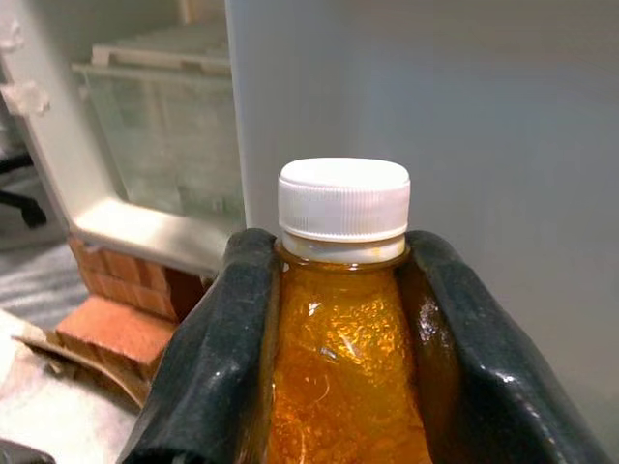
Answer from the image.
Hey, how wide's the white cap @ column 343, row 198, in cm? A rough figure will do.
3 centimeters

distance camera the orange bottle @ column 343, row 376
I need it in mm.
75 millimeters

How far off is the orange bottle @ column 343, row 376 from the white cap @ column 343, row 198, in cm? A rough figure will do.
3 centimeters

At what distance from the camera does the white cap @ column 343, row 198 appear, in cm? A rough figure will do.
7 centimeters

